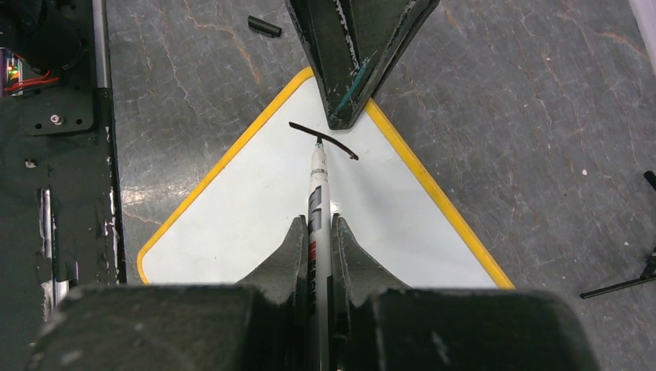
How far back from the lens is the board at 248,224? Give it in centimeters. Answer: 24.2 centimeters.
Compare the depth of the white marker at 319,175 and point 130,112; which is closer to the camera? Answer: The white marker at 319,175.
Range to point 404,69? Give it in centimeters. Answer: 41.9 centimeters.
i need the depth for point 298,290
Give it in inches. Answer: 2.8 inches.
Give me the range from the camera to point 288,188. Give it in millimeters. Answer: 219 millimeters.
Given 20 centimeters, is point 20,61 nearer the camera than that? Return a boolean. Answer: False
